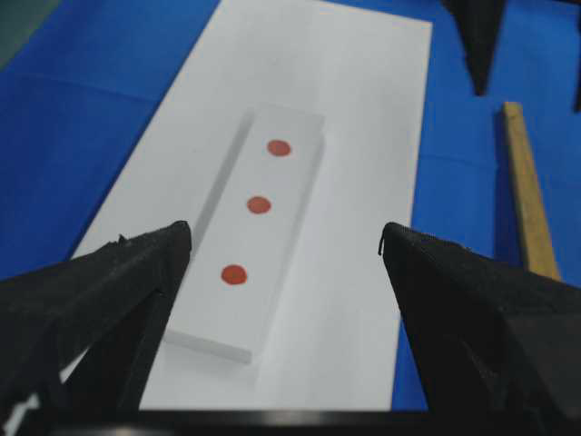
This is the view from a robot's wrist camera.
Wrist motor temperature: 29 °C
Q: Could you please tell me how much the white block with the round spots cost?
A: Sorry, the photo can't show that.
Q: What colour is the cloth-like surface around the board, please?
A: The surface around the board is blue.
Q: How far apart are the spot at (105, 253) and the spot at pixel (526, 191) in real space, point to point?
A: 40.3 cm
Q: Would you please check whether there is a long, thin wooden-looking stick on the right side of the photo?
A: Yes, there is a long, thin wooden-looking stick on the right side.
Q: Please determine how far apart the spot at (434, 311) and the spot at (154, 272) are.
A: 6.4 cm
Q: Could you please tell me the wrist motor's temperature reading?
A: The wrist motor's temperature reading is 29 °C.
